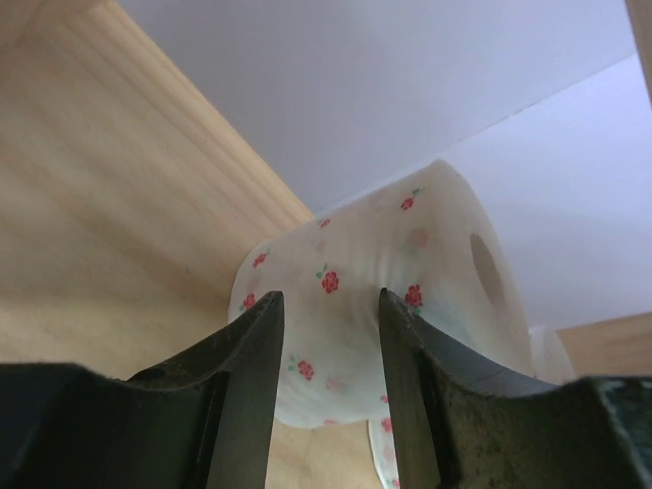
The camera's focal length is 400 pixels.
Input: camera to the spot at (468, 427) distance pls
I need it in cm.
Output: 5.4 cm
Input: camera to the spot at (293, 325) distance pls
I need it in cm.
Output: 16.6 cm
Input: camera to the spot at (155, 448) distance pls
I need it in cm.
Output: 5.2 cm
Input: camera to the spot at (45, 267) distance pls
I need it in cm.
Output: 14.2 cm
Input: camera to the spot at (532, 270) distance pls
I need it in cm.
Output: 43.7 cm
